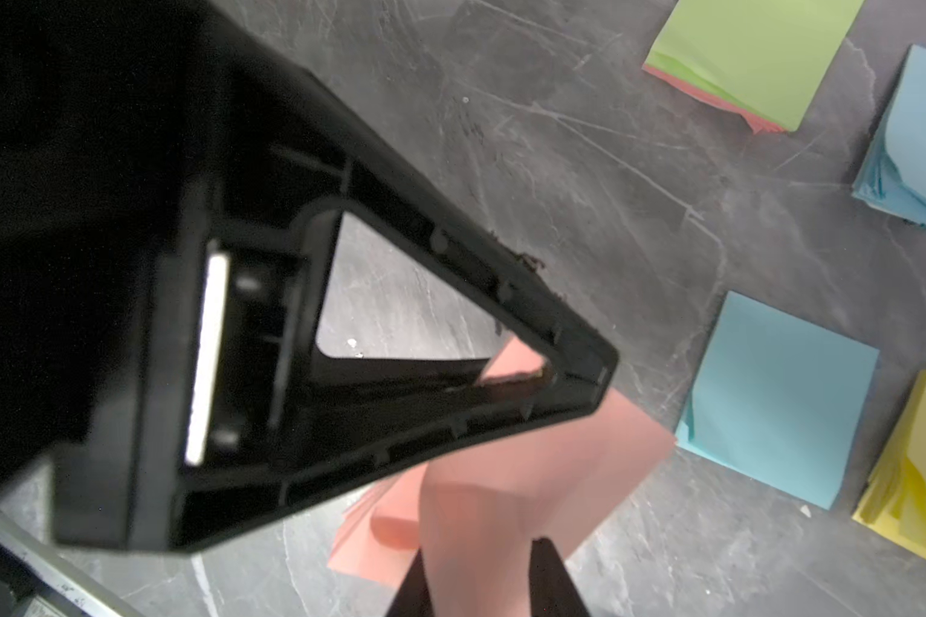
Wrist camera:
Is the curled pink page @ column 761, row 124 right of the claw?
A. No
B. Yes
=> B. Yes
If the gripper travels 13 in the way it's pointing, do its fingertips pass the point level with the pale green page @ column 749, row 39?
A. No
B. Yes
=> B. Yes
Which direction in the image should the pale green page @ column 749, row 39 move to be in line with the gripper? Select right or left.
A. right
B. left
=> B. left
